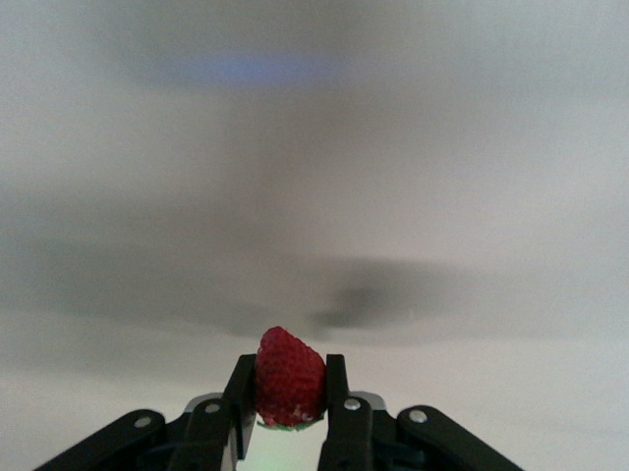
From where the picture was taken, the spot at pixel (134,63) is about 12.1 centimeters away.
Measured point to point, the spot at pixel (588,341) and the spot at pixel (65,406) are 31.1 centimeters apart.
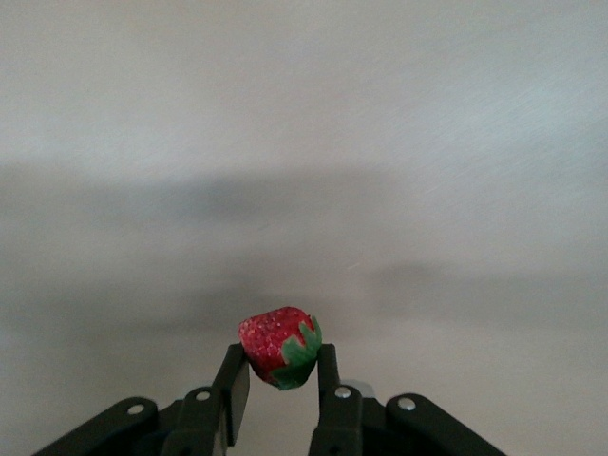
From where the picture was taken, the spot at pixel (215,323) is about 26.7 centimeters away.
Measured point to point, the spot at pixel (251,261) and the spot at pixel (412,216) are 11.2 centimeters apart.
